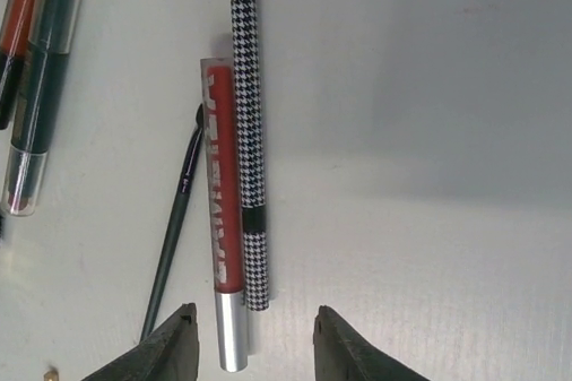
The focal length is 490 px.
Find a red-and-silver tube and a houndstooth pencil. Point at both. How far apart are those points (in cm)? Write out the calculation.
Red-and-silver tube: pixel (215, 68), depth ~ 17.9 cm
Houndstooth pencil: pixel (244, 20), depth ~ 17.2 cm
Difference in the image plane ~ 1.8 cm
Depth difference = 17.9 - 17.2 = 0.7 cm
Total distance = sqrt(difference in the image plane**2 + depth difference**2) = sqrt(1.8**2 + 0.7**2) = 1.9 cm
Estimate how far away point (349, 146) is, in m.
0.178
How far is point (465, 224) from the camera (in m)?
0.171
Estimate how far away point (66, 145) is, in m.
0.232
